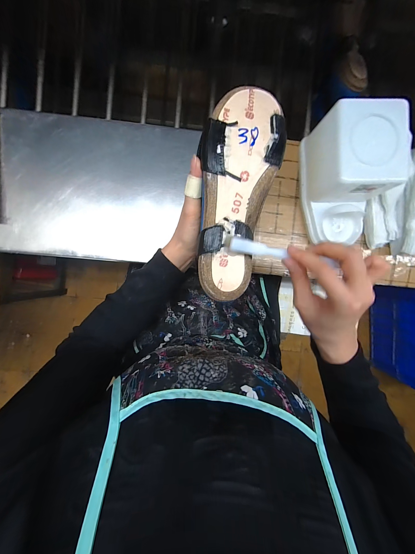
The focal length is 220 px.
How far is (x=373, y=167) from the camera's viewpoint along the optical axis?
0.281m

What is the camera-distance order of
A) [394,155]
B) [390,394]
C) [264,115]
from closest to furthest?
[264,115] < [394,155] < [390,394]

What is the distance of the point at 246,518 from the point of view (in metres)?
0.131

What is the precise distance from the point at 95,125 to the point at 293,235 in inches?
15.25

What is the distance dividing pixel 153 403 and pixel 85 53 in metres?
0.596

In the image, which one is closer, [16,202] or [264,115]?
[264,115]

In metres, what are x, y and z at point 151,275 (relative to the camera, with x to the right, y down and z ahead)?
(-0.076, -0.002, 0.292)

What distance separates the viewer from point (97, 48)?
40.5 cm

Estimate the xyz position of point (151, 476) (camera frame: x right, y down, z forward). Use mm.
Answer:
(-35, 124, 135)

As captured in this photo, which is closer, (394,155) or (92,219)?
(394,155)

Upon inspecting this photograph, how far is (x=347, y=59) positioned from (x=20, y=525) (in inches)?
25.49

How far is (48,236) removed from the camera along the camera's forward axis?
37.0 cm

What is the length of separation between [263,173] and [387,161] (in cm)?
18.8

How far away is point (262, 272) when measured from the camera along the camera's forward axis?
0.384 metres

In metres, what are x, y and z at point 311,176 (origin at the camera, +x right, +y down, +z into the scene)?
(0.167, -0.160, 0.347)

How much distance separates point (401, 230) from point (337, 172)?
0.188m

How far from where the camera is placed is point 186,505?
0.428 feet

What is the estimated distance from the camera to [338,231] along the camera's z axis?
1.192 ft

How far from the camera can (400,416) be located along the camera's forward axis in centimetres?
141.7

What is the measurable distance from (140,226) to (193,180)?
172 mm

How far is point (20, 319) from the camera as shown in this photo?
121.0cm

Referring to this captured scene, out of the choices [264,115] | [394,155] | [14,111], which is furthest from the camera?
[14,111]
